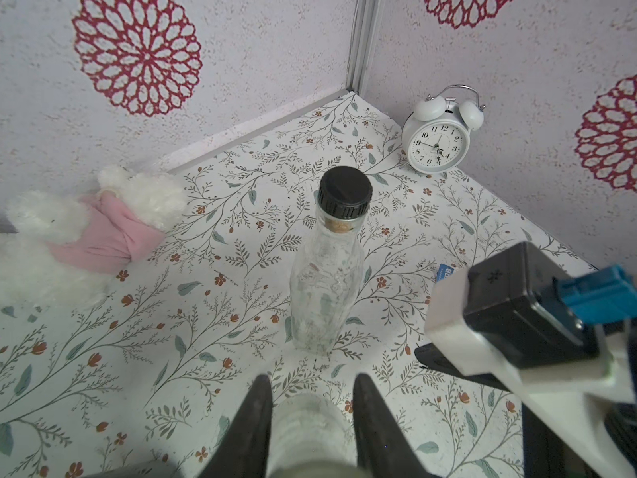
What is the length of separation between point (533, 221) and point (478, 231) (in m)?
0.177

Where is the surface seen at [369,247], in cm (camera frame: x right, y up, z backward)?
(8.1, -1.3, -43.2)

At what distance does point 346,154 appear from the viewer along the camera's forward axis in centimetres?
53.8

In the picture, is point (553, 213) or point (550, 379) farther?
point (553, 213)

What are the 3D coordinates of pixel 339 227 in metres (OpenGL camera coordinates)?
(0.012, 0.006, -0.153)

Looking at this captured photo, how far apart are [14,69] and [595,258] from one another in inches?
35.97

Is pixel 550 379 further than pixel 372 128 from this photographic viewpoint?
No

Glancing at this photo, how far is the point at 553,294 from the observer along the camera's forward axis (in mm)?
94

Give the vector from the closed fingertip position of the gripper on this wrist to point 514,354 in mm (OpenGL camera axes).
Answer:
(74, 9, -5)

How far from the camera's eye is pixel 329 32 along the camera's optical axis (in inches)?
22.69

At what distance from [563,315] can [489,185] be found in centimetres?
57.3

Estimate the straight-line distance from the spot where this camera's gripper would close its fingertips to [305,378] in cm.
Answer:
26.1

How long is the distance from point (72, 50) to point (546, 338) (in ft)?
1.745

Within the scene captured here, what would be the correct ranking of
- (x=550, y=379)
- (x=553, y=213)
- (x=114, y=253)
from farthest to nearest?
(x=553, y=213)
(x=114, y=253)
(x=550, y=379)

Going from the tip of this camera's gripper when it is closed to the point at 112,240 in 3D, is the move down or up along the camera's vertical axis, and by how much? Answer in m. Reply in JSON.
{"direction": "up", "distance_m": 0.048}

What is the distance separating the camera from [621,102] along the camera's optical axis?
378 mm

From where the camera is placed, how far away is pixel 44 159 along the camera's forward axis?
38.7 cm

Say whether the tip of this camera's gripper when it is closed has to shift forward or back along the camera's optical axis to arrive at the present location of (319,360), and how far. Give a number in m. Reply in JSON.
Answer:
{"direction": "forward", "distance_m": 0.247}

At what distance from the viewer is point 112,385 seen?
316 millimetres

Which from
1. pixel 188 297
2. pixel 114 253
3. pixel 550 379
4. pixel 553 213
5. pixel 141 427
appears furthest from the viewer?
pixel 553 213

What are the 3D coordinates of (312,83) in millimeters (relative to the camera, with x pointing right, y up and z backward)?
(-16, 347, -633)

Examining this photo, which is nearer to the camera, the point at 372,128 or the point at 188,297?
the point at 188,297

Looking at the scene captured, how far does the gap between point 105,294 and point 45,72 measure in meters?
0.278

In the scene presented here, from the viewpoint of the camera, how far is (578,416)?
0.094m

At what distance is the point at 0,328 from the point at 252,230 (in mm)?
335

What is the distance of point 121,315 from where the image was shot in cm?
35.6

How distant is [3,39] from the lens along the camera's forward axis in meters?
0.294
